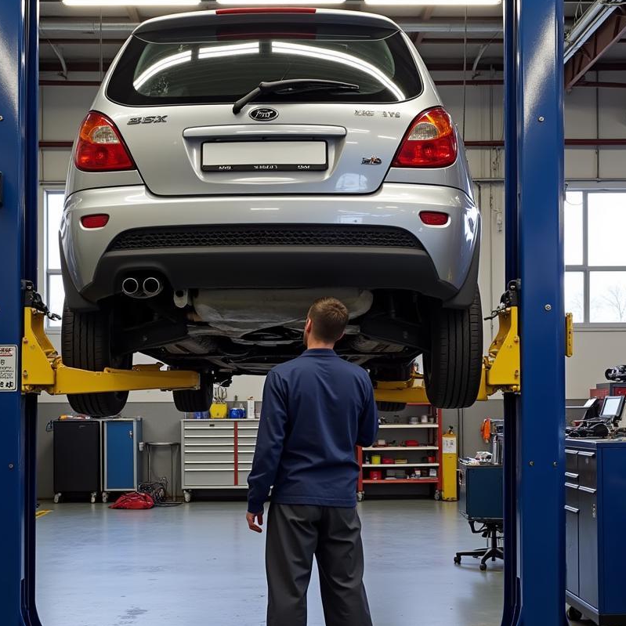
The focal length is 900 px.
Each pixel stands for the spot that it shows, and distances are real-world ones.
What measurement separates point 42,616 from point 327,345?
8.73 ft

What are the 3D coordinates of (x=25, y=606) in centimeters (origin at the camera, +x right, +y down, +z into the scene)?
(-121, 123, 374)

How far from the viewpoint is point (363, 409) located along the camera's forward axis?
3.32 metres

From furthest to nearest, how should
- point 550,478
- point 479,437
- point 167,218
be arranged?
point 479,437 > point 550,478 > point 167,218

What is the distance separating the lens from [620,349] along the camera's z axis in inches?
494

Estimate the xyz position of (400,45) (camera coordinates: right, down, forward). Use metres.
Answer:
(0.31, -0.93, 3.16)

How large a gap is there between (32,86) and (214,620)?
9.11ft

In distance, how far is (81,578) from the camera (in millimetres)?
5975

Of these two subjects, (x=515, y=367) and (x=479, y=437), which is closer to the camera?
(x=515, y=367)

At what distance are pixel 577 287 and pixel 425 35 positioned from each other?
4078 mm

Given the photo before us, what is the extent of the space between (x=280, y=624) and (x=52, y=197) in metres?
10.5

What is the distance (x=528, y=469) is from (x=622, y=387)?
18.8ft

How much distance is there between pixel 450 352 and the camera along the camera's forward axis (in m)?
3.38

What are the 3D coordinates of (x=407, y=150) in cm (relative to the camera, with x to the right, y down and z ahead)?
(31, -53, 295)

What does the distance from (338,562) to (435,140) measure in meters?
1.50

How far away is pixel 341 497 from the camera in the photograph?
318 centimetres

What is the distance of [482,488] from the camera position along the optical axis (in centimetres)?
662

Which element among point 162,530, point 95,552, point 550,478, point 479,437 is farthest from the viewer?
point 479,437

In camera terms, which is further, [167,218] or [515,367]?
[515,367]

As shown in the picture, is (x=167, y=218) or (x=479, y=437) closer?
(x=167, y=218)

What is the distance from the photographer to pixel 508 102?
4075 mm

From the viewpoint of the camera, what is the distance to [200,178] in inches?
115

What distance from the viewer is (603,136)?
12.8 m
